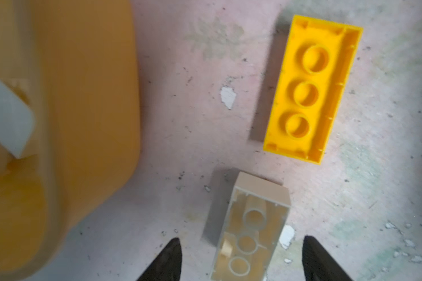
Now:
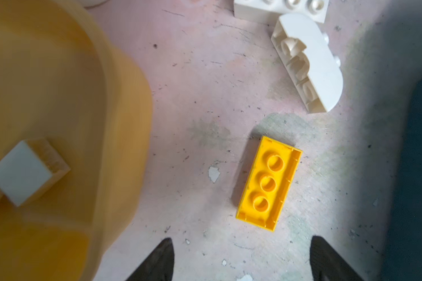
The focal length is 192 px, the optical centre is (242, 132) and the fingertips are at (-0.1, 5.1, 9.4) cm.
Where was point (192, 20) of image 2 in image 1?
out of view
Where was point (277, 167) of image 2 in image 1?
[319, 66]
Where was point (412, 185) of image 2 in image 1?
out of view
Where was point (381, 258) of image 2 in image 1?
out of view
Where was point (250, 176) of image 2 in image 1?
[278, 89]
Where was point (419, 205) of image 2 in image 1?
out of view
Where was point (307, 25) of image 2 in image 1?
out of view
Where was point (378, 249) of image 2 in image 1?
out of view
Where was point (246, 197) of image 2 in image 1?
[275, 122]
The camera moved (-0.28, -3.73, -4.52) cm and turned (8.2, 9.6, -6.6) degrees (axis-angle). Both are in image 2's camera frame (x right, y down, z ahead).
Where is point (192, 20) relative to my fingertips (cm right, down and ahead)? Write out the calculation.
Match in image 1: out of view, so can't triangulate
Depth ≈ 14.9 cm
Right of the camera ≈ -3.8 cm
Down from the camera ≈ -8.2 cm
From the fingertips = (right, down, depth) − fingertips = (-3.8, -8.2, 14.9) − (-0.1, 5.1, 9.4) = (-3.7, -13.3, 5.5) cm
Would the fingertips close on that exact spot? no
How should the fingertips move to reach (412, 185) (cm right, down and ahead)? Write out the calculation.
Match in image 1: out of view, so can't triangulate
Depth ≈ 13.9 cm
Right of the camera ≈ 12.4 cm
Down from the camera ≈ 3.6 cm
From the fingertips = (right, down, depth) − fingertips = (12.4, 3.6, 13.9) − (-0.1, 5.1, 9.4) = (12.5, -1.5, 4.5) cm
Would the fingertips close on that exact spot? no
